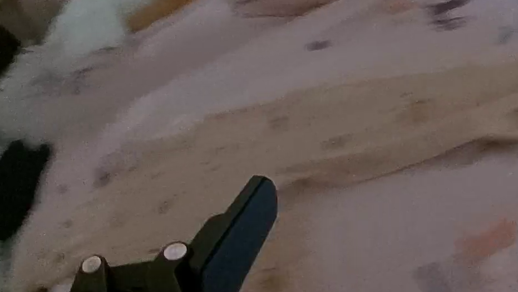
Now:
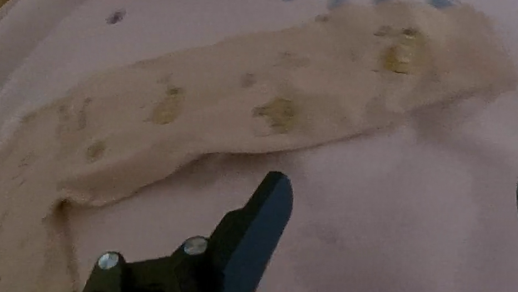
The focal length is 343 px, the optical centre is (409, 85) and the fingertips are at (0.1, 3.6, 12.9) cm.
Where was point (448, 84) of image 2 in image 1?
out of view
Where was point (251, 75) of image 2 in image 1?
[489, 93]
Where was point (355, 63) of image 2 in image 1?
out of view
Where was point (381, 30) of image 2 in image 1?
out of view
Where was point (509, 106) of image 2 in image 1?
out of view
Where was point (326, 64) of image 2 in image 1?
out of view
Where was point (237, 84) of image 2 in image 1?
[478, 99]
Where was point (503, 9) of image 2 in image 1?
out of view
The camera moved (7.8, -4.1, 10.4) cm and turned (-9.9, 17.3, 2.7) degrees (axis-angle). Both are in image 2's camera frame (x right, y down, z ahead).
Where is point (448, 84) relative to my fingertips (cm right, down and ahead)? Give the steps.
Match in image 1: out of view, so can't triangulate
Estimated depth: about 18.8 cm
Right of the camera = (x - centre x) * depth / focal length = (448 - 409) * 18.8 / 343 = 2.1 cm
Down from the camera = (y - centre y) * depth / focal length = (84 - 85) * 18.8 / 343 = -0.1 cm
Offset = (right, down, depth) - fingertips = (2.1, -0.1, 18.8) - (0.1, 3.6, 12.9) = (2.0, -3.7, 5.9) cm
Between the fingers? no
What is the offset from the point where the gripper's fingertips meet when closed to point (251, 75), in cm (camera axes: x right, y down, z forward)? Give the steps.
Match in image 1: (489, 93)
Lens distortion: too large to triangulate
Estimated depth: about 20.2 cm
Right of the camera: about -10.1 cm
Down from the camera: about -0.7 cm
Offset = (right, down, depth) - fingertips = (-10.1, -0.7, 20.2) - (0.1, 3.6, 12.9) = (-10.2, -4.3, 7.3) cm
Between the fingers? no
